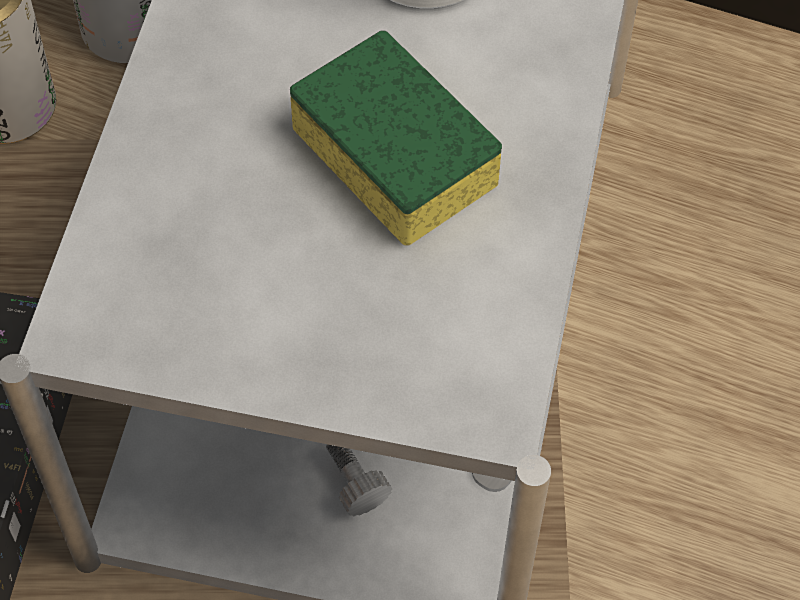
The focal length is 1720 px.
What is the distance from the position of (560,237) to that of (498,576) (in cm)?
23.2

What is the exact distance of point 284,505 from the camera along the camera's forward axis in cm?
98.5

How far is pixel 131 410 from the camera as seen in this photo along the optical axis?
3.332ft

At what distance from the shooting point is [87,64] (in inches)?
45.95

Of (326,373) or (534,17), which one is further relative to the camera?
(534,17)

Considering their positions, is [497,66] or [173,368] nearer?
[173,368]

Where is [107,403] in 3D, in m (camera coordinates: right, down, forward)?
(-0.176, 0.062, 1.034)

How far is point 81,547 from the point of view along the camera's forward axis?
94.8 cm

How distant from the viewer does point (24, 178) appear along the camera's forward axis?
1.118m

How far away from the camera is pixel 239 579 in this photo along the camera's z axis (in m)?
0.962

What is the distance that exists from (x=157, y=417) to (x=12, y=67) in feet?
0.794

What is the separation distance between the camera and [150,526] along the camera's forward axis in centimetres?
97.8

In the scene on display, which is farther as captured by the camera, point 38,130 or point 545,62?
point 38,130

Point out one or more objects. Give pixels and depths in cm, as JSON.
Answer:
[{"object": "bolt", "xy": [359, 483], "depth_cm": 96.1}]

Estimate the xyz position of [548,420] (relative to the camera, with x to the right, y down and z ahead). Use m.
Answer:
(0.089, 0.072, 1.031)

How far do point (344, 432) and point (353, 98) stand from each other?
16.5cm

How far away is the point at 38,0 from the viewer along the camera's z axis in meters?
1.196

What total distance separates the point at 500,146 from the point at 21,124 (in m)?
0.425
